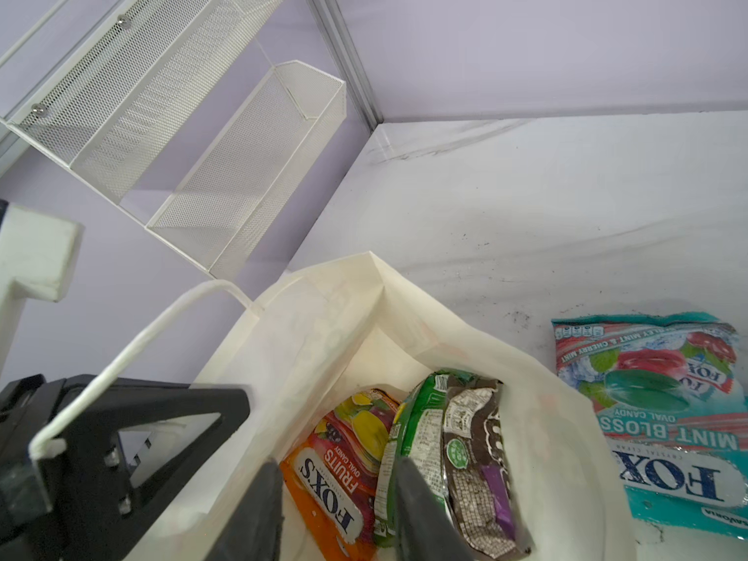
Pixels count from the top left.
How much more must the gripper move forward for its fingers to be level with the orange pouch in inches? 6.0 inches
